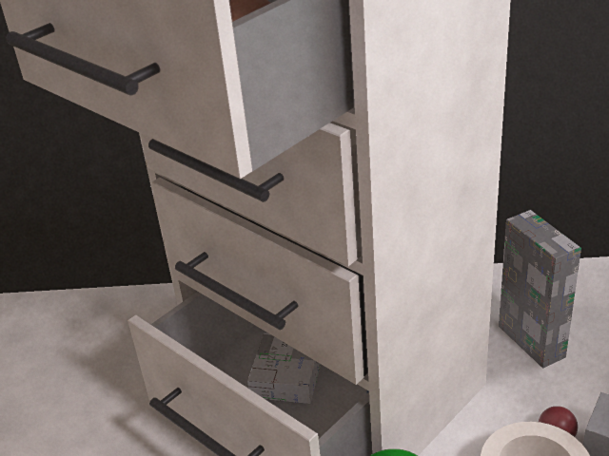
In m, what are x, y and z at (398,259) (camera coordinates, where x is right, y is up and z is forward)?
(0.084, -0.029, 0.776)

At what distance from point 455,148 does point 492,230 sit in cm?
15.6

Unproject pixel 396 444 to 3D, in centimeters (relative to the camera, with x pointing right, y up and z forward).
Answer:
(9.8, -23.0, 91.6)

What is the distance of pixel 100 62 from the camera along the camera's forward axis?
0.66 m

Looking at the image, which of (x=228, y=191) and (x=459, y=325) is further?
(x=459, y=325)

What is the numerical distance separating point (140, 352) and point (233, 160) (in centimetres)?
46.2

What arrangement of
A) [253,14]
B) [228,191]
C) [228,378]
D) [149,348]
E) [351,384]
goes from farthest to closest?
[351,384] → [149,348] → [228,378] → [228,191] → [253,14]

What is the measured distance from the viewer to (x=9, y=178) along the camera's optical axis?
1.35m

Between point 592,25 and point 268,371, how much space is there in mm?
655

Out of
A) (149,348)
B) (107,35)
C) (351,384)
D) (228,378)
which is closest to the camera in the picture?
(107,35)

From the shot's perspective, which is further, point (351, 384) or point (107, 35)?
point (351, 384)

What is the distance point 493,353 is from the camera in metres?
1.09

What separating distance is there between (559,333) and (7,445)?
26.62 inches

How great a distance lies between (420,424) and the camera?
0.94 metres

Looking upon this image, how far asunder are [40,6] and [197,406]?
47.4 centimetres

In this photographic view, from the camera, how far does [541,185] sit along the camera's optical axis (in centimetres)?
135.3

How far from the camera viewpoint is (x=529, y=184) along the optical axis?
1.35 m

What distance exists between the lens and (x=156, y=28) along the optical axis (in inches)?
23.08

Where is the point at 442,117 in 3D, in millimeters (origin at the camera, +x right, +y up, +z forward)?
(120, 96, 746)

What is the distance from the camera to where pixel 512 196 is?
1.36 meters

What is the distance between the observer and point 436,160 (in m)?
0.76

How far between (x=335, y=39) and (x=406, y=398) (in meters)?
0.42
